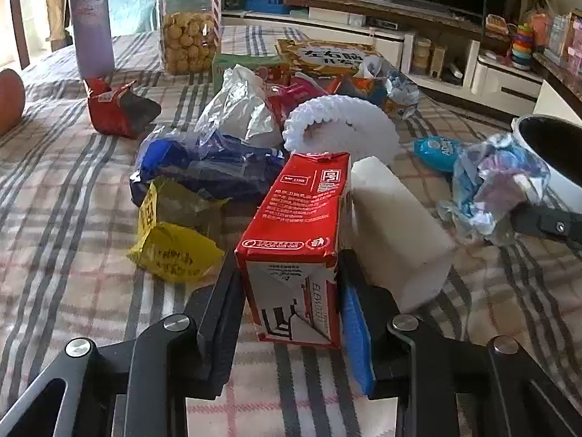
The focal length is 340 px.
Prompt: How wide do my fingers need to spread to hold the red carton, in cm? Answer in a sentence.
Response: The physical width of the red carton comes out to 2.9 cm.

Prompt: how far is the plaid cloth at column 4, row 242 from the white plastic bag at column 239, row 110 in real life
Report lengths in cm. Answer in a sentence.
Response: The distance from the white plastic bag at column 239, row 110 to the plaid cloth at column 4, row 242 is 21.1 cm.

Prompt: Which is closer: the white plastic bag at column 239, row 110, the red carton? Answer in a sentence.
Response: Looking at the white plastic bag at column 239, row 110 and the red carton, the camera sits closer to the red carton.

